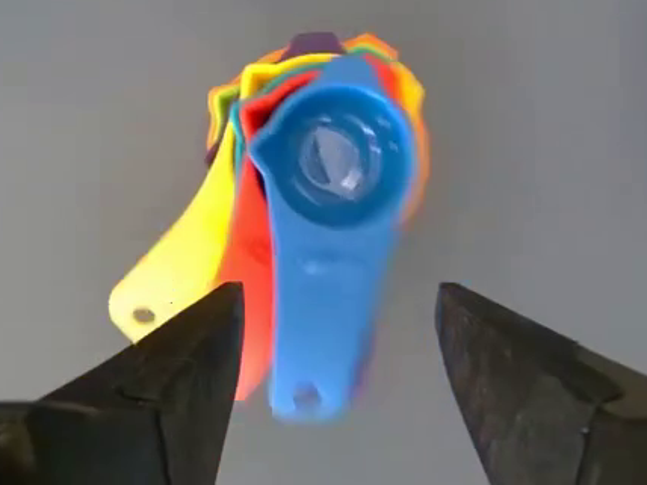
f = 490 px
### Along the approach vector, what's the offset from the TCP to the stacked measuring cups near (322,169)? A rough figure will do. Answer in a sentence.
In the gripper's forward direction, the gap from the tips to the stacked measuring cups near (322,169) measures 8 cm.

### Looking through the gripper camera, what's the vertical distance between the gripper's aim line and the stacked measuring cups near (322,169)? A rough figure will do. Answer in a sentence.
The TCP, moving up or down in the tool frame to center on the stacked measuring cups near (322,169), needs to go 1 cm up.

